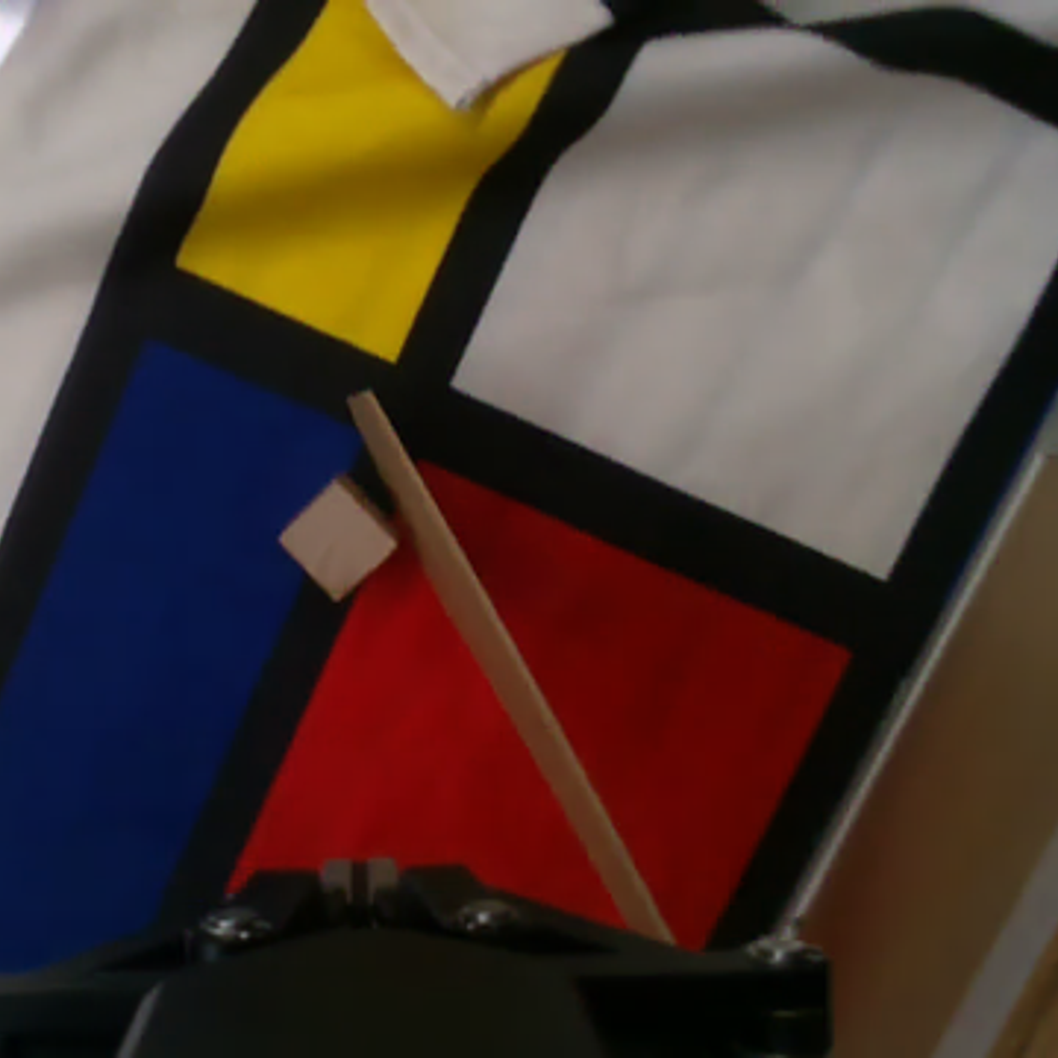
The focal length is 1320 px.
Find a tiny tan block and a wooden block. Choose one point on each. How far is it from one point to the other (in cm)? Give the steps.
Tiny tan block: at (339, 539), depth ≈ 43.8 cm
Wooden block: at (445, 559), depth ≈ 41.3 cm
Offset across the image ≈ 3.4 cm
Depth offset = 43.8 − 41.3 = 2.5 cm
Distance = √(offset across the image² + depth offset²) = √(3.4² + 2.5²) = 4.2 cm
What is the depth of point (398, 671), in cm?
47.3
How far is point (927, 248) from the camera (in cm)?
44.3
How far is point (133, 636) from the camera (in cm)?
47.4
